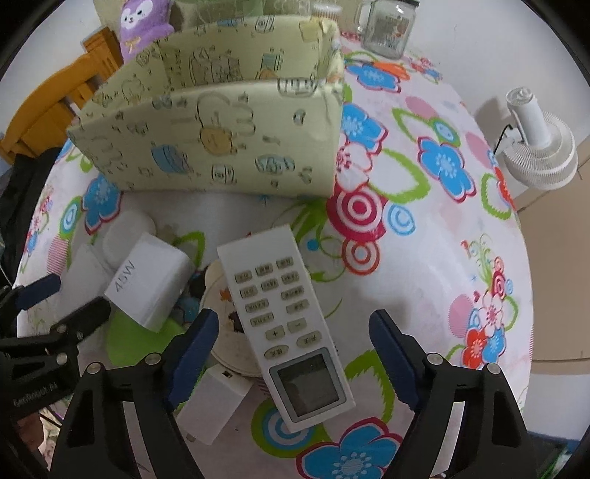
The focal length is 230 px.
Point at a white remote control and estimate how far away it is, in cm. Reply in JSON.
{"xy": [277, 306], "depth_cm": 11.8}
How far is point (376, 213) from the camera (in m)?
0.170
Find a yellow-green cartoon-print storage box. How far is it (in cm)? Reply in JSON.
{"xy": [236, 104], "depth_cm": 8.6}
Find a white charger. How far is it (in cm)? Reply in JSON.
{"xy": [150, 280], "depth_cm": 12.2}
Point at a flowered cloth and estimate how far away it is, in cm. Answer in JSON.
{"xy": [416, 235], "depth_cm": 16.5}
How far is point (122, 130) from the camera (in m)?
0.094
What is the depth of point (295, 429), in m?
0.104
